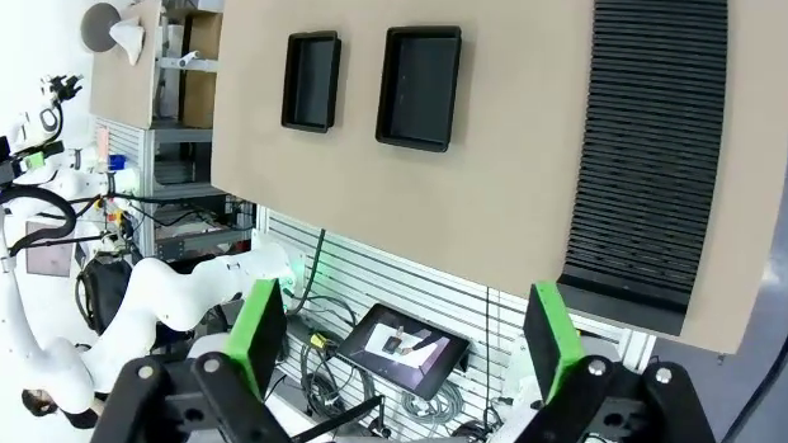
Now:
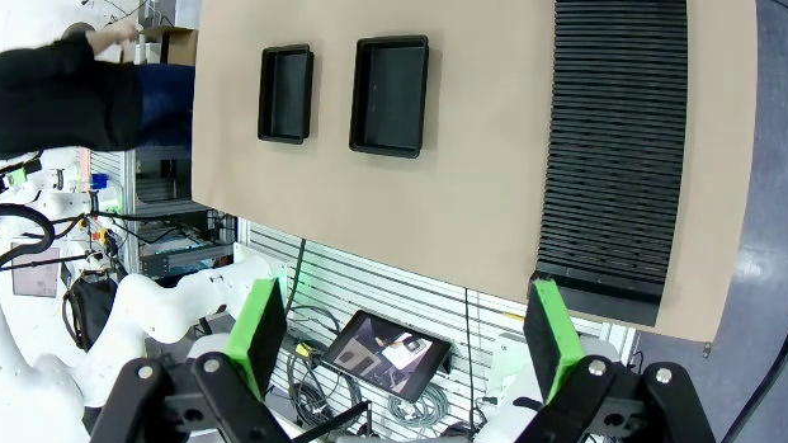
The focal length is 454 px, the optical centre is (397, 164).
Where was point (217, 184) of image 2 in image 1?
[237, 171]
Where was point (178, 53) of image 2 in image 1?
[201, 36]
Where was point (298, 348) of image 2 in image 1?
[313, 339]
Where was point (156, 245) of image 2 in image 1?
[172, 228]
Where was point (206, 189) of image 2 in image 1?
[225, 176]
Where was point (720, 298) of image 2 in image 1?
[746, 311]
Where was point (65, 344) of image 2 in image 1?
[77, 324]
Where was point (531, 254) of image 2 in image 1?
[558, 257]
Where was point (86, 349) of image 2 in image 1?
[98, 332]
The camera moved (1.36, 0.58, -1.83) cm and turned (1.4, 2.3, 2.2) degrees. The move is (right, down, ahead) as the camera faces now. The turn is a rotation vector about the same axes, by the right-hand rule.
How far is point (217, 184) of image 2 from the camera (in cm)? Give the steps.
In image 1: (237, 171)
Lens distortion: too large to triangulate
Depth ≈ 106.7 cm
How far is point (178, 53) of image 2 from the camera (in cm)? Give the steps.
In image 1: (201, 36)
Lens distortion: too large to triangulate
Depth ≈ 211.5 cm
